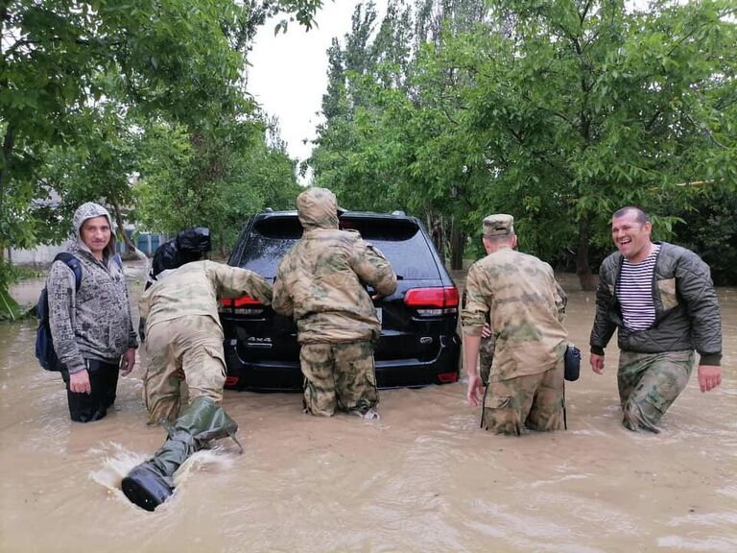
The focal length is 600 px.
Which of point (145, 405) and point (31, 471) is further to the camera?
point (145, 405)

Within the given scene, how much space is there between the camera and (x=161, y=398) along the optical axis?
12.8 feet

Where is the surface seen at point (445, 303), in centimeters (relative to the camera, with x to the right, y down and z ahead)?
(58, 20, 447)

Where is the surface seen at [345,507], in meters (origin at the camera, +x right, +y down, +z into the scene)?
(-0.11, 1.13, 2.93)

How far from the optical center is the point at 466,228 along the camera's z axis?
16.7 meters

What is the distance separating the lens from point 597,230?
11664 mm

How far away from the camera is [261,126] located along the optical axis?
359 inches

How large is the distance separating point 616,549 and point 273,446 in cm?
201

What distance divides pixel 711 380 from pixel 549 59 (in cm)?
743

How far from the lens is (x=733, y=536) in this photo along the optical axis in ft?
8.73

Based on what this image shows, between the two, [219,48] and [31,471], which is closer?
[31,471]

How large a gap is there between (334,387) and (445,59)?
11.7m

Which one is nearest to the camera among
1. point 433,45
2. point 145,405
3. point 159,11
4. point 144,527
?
point 144,527

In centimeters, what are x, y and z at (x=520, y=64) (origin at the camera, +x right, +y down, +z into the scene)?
(260, -361, 1023)

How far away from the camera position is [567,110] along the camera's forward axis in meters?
10.4

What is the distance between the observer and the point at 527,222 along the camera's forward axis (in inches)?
461

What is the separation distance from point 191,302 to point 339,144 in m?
20.1

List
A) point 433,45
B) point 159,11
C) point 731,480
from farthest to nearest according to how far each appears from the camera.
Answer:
point 433,45 > point 159,11 > point 731,480

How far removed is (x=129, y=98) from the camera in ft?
23.5

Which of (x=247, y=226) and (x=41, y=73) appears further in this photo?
(x=41, y=73)

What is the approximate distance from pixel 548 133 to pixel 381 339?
297 inches

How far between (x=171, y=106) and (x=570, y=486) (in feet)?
20.5

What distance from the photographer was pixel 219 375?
363 cm
